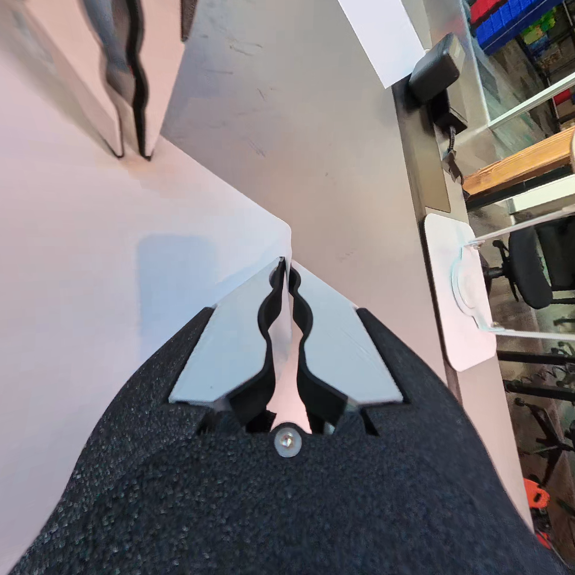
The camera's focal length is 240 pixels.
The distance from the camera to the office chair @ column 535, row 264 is 151 centimetres.
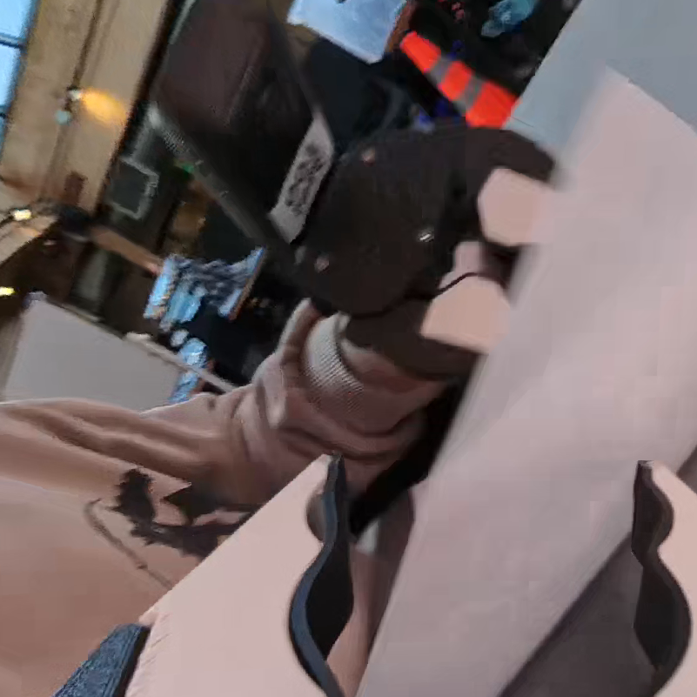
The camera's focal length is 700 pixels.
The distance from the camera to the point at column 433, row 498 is 22 centimetres.
